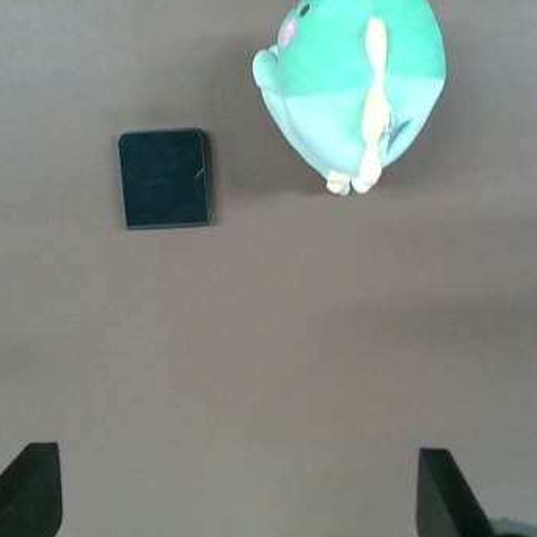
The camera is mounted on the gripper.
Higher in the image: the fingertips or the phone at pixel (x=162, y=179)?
The phone at pixel (x=162, y=179)
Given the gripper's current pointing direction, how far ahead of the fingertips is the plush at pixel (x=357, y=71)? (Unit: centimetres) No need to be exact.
19
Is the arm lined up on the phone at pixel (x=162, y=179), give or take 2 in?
No
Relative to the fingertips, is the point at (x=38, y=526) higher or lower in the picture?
Lower
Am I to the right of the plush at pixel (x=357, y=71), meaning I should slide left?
No
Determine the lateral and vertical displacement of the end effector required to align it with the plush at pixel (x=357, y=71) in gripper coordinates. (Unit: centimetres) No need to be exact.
right by 5, then up by 13
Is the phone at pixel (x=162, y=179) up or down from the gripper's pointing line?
up
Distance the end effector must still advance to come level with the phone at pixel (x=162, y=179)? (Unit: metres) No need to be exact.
0.37
